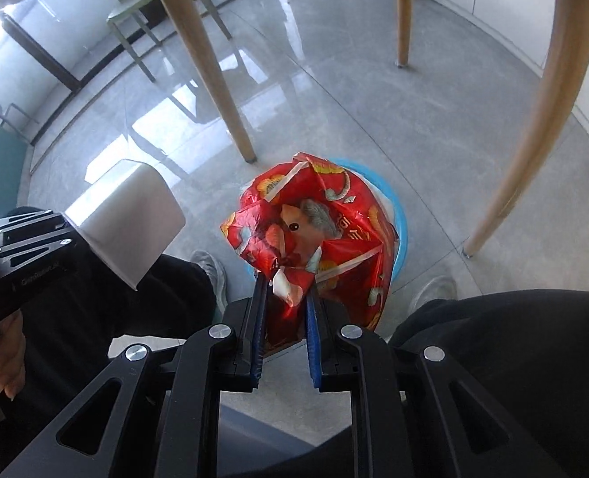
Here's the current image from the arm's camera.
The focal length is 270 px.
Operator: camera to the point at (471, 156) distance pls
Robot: It's about 627 millimetres away.
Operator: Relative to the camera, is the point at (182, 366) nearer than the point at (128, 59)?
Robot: Yes
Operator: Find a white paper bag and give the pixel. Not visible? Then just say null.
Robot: null
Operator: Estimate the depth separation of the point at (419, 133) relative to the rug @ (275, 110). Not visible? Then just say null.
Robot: null
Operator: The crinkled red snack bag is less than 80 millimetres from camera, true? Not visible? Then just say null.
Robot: No
